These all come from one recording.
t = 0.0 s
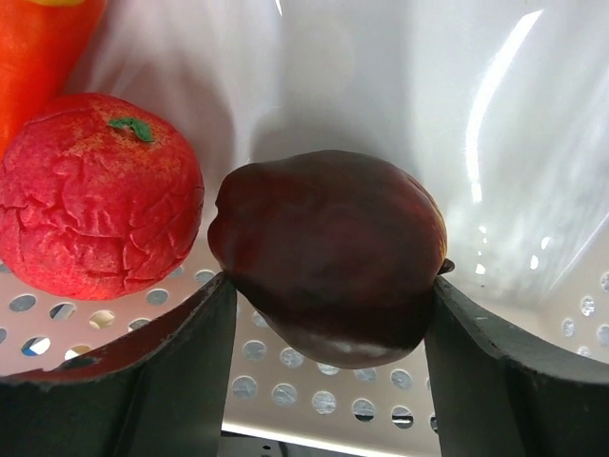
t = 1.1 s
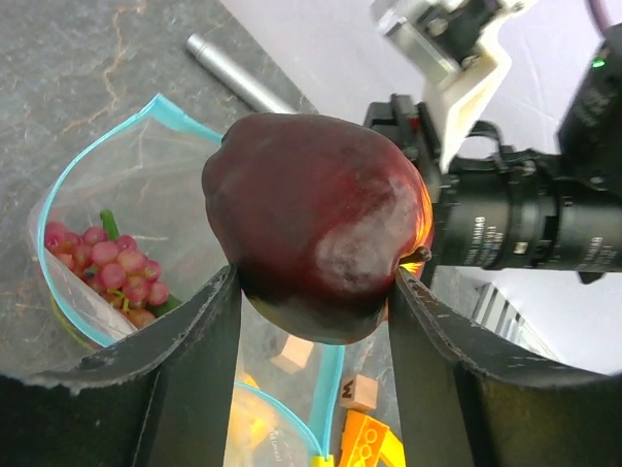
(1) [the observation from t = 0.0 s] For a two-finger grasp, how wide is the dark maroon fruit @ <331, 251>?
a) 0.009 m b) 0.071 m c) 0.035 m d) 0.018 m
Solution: b) 0.071 m
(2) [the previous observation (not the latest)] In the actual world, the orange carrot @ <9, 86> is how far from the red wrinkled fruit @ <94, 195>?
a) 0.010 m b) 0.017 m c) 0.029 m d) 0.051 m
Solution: d) 0.051 m
